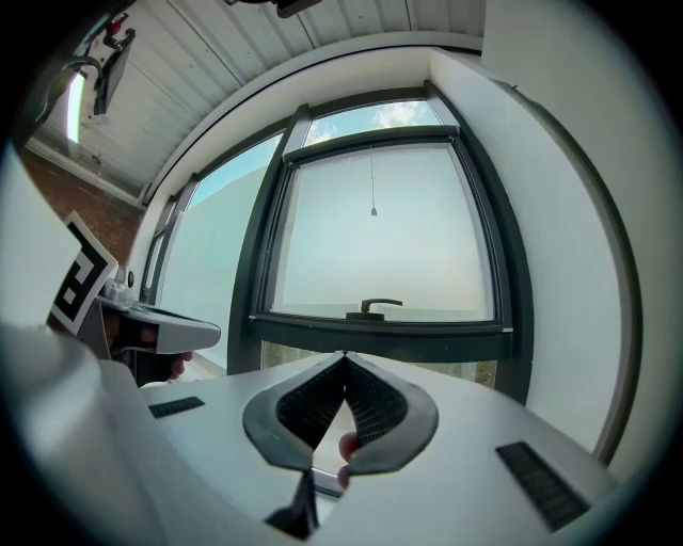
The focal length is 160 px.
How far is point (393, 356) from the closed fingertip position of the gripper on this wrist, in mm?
350

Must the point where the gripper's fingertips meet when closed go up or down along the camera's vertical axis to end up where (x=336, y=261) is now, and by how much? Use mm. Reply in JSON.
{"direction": "up", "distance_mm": 97}

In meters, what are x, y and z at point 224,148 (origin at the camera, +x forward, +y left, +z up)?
(1.138, 1.207, 1.257)

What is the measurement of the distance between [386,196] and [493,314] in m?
0.54

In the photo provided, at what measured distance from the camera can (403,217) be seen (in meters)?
0.54

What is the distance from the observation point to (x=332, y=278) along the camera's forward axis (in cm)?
56.2

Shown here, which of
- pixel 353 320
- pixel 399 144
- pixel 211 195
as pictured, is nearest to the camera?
pixel 353 320

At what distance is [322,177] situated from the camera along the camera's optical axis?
70.8cm

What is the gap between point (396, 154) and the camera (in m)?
0.62

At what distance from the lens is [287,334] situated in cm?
49.4

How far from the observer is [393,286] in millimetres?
494

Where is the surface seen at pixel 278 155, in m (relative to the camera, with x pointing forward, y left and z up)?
(0.698, 0.354, 0.627)

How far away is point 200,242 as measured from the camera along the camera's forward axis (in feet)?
3.07

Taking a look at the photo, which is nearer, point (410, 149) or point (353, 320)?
point (353, 320)

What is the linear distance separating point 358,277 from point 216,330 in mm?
448

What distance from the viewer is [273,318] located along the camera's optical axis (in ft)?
1.70

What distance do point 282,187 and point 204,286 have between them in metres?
0.76

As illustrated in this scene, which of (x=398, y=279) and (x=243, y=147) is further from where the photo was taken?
(x=243, y=147)

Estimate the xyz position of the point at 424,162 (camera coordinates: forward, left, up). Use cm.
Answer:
(57.3, -34.1, 48.3)

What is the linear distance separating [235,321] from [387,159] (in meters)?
0.93

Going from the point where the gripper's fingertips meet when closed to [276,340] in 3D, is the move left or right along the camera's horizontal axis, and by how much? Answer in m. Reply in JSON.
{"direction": "left", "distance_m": 0.226}

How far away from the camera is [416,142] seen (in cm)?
52.9

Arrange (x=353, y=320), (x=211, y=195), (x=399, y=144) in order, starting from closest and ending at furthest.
(x=353, y=320) < (x=399, y=144) < (x=211, y=195)

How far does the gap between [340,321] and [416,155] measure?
2.511 ft

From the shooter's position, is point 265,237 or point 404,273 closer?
point 404,273

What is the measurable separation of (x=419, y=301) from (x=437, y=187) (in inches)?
17.59

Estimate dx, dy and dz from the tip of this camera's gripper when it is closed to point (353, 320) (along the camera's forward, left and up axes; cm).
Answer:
(35.3, -3.2, -8.3)
